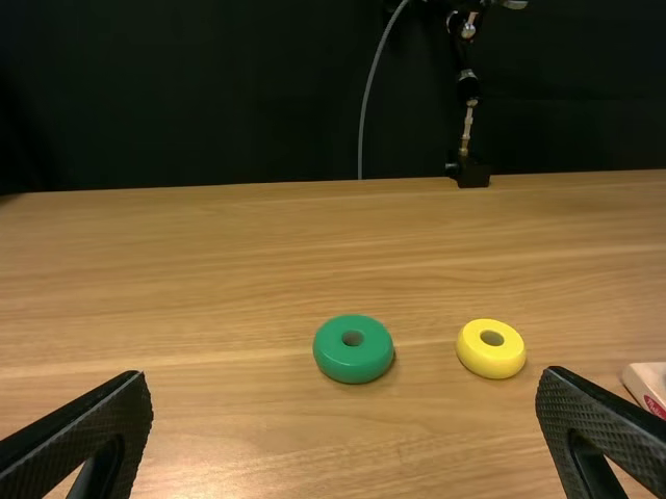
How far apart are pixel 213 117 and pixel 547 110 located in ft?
1.827

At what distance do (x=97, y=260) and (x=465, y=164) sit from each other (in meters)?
0.483

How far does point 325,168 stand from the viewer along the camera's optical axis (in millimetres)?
691

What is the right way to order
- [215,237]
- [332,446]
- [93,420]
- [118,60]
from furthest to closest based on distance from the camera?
[118,60], [215,237], [332,446], [93,420]

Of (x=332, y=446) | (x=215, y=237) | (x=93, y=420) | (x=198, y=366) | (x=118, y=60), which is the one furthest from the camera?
(x=118, y=60)

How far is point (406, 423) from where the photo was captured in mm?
253

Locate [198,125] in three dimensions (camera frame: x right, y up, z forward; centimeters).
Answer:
(-21.7, 19.2, 63.7)

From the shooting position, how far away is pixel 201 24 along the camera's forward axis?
571 millimetres

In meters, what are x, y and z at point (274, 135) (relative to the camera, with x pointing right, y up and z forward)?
(-0.101, 0.181, 0.656)

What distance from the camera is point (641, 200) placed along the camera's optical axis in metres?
0.559

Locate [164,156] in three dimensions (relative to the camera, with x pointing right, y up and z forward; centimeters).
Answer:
(-27.8, 14.7, 65.6)

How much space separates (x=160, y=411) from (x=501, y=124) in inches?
26.33

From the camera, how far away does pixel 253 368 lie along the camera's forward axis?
29.3cm

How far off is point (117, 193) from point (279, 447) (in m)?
0.471

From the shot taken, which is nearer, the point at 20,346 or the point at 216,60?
the point at 20,346

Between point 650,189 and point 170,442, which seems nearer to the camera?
point 170,442

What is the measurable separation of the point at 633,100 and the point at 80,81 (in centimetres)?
89.1

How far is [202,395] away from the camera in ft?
0.893

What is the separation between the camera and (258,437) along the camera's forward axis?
0.804 feet

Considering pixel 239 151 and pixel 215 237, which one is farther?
pixel 239 151

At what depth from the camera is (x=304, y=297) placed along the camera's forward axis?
366 mm

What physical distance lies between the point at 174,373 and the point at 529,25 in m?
0.688

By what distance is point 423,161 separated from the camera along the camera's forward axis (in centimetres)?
70.6
